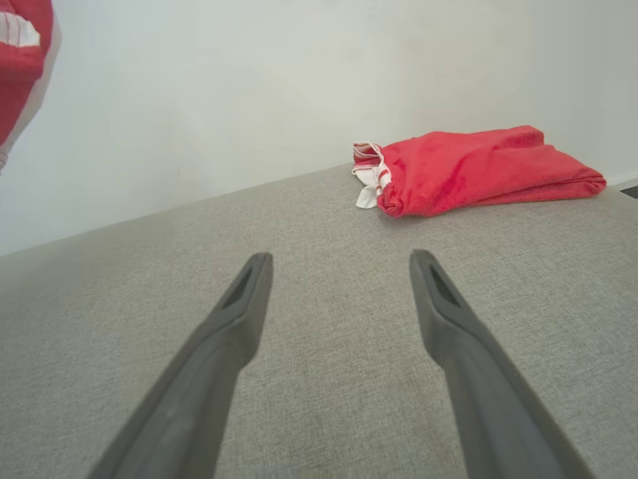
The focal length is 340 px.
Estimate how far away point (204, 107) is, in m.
0.536
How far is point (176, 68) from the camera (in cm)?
50.1
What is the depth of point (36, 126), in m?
0.494
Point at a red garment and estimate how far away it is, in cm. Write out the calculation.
Location: (439, 172)
Edges: (364, 182), (571, 157)
Apparent size = √((571 − 364)² + (182 − 157)²) = 209 px
Physical size ≈ 20.3 cm
Depth = focal length × physical size / apparent size = 340 × 20.3 / 209 = 33.0 cm
